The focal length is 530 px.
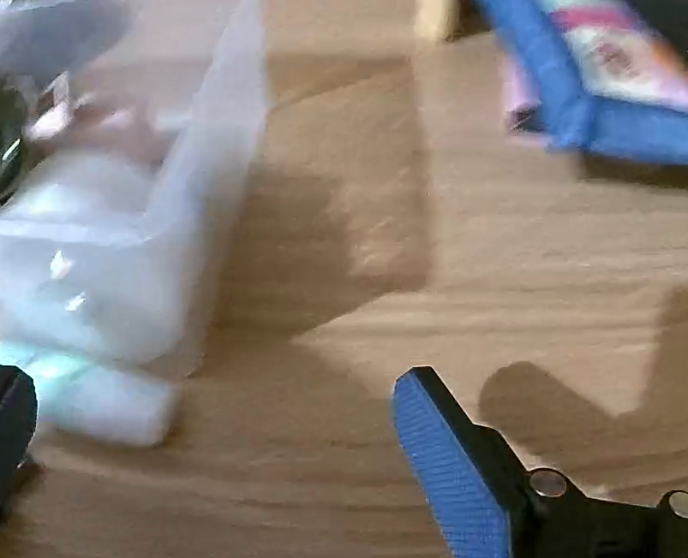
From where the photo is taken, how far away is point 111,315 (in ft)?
0.455

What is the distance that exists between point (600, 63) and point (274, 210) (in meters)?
0.146

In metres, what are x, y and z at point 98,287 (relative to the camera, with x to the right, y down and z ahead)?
(-0.064, 0.003, 0.128)

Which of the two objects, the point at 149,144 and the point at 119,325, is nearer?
the point at 119,325

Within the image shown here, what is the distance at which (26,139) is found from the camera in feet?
0.397

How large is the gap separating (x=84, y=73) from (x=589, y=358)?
0.874ft

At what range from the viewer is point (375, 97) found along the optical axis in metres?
0.263

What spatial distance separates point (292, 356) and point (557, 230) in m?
0.118

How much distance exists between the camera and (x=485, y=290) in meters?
0.186

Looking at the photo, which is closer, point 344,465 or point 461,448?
point 461,448

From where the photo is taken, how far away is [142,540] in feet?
0.420

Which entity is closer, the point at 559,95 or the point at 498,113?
the point at 559,95

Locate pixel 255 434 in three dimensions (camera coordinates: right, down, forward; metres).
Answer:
(-0.025, 0.047, 0.152)

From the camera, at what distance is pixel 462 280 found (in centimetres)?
18.9

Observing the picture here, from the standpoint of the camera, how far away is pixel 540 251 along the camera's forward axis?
0.198 meters

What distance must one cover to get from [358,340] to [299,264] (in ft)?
0.126

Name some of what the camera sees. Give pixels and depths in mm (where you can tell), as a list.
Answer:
- blue pouch (598, 72): 176 mm
- bin (204, 200)

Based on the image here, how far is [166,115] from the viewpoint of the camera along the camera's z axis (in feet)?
0.838
